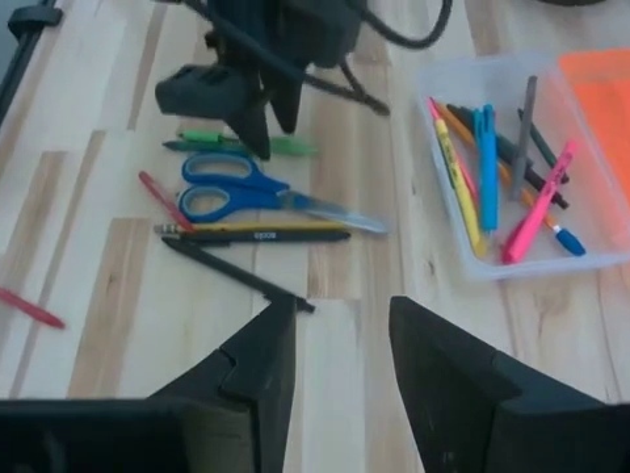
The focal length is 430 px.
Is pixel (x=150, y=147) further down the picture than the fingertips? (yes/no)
No
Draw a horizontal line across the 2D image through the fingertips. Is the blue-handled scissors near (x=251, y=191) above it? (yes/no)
Yes
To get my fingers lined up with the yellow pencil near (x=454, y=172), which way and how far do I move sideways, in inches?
Right by 4.8 inches
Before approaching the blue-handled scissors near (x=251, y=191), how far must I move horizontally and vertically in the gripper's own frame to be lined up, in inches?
Left by 2.3 inches; down by 1.5 inches
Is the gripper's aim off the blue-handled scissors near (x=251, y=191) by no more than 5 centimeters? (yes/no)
No
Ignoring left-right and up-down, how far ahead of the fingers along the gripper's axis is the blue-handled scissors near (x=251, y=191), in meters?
0.278 meters
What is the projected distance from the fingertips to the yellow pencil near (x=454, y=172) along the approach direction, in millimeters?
274 millimeters
